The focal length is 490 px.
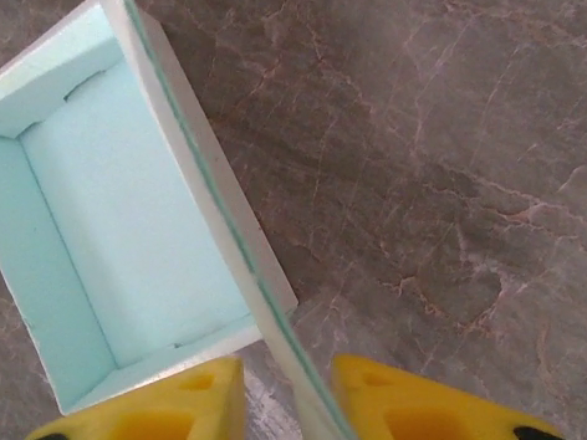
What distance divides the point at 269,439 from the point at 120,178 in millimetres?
142

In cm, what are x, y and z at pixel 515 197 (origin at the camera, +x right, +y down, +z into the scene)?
(8.7, -0.9, 19.2)

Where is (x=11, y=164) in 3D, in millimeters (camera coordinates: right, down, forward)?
(-142, -28, 239)

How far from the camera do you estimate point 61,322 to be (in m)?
0.23

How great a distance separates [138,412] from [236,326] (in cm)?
13.4

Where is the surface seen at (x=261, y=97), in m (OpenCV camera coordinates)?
(-0.014, -0.056, 0.218)

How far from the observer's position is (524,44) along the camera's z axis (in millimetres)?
187

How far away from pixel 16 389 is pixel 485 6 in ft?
0.98

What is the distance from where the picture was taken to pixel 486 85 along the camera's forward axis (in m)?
0.19

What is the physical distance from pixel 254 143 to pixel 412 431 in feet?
0.54

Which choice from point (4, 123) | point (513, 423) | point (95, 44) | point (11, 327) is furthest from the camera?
point (11, 327)

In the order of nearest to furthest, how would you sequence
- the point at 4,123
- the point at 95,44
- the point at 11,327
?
the point at 95,44, the point at 4,123, the point at 11,327

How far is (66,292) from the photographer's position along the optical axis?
0.23m

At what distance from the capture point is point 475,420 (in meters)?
0.07

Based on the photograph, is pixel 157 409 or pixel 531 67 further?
pixel 531 67

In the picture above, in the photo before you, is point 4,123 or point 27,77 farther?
point 4,123

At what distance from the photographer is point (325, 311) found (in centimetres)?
21.6

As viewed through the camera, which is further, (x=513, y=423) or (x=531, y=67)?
(x=531, y=67)

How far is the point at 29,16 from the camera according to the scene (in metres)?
0.25

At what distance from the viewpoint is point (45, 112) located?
240 mm

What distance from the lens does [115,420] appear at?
7.0 cm

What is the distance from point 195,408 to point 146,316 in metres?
0.17

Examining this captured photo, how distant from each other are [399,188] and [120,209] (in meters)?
0.13
